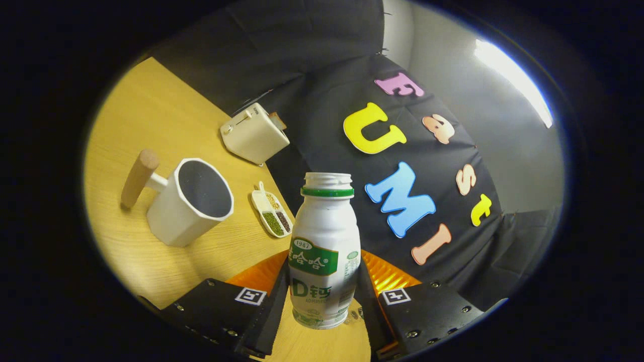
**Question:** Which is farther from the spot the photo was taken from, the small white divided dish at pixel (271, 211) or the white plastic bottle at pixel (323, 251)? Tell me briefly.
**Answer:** I think the small white divided dish.

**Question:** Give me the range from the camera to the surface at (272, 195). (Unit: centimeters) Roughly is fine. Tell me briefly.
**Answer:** 48 centimeters, roughly.

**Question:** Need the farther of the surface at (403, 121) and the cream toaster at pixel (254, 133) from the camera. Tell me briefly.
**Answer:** The surface at (403, 121) is more distant.

